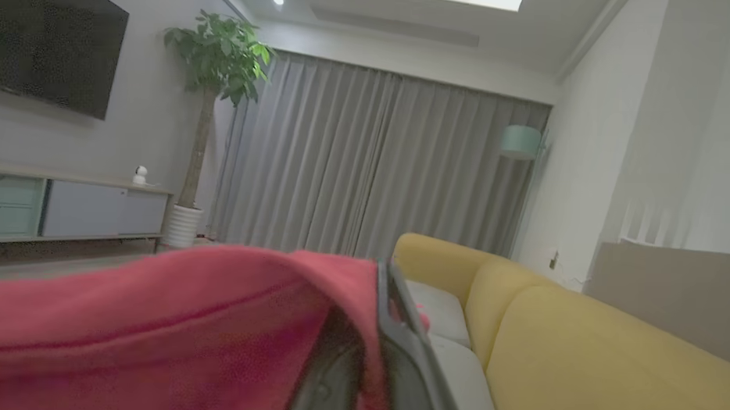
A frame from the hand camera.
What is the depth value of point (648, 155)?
1.5 meters
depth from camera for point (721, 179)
1.3 meters
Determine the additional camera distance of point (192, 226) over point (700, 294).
2.4 meters
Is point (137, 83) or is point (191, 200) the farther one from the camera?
point (191, 200)
